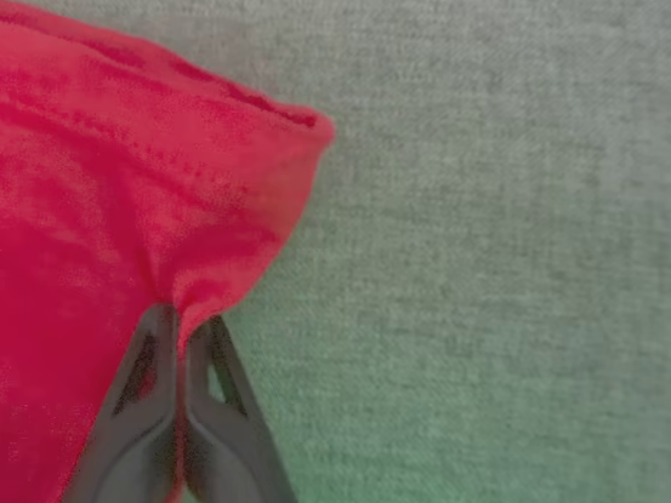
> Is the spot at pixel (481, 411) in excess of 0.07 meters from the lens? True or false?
true
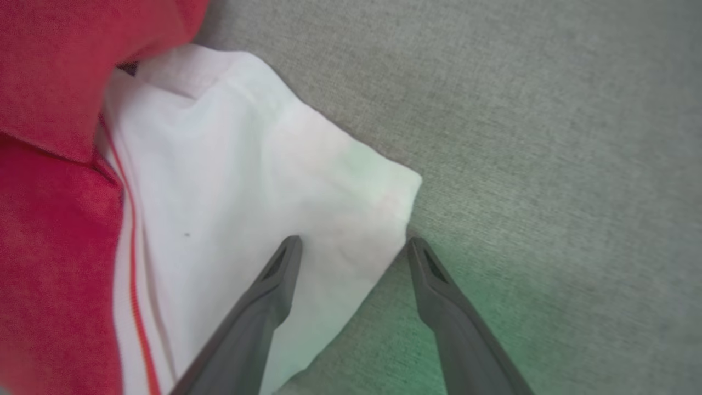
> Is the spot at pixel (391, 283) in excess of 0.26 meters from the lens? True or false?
false
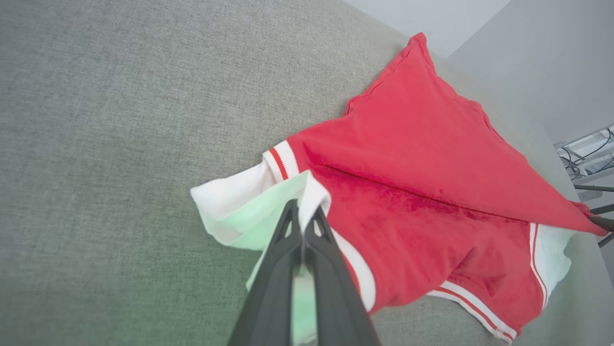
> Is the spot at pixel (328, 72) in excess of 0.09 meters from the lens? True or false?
true
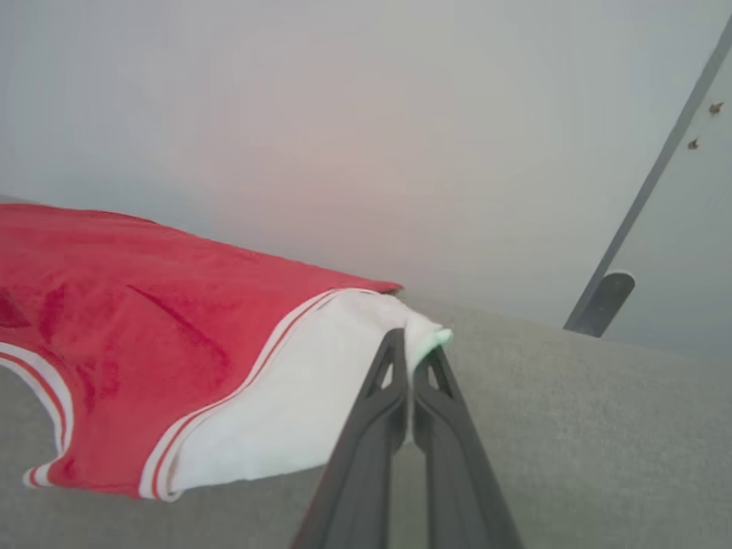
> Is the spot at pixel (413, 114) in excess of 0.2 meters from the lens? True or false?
true
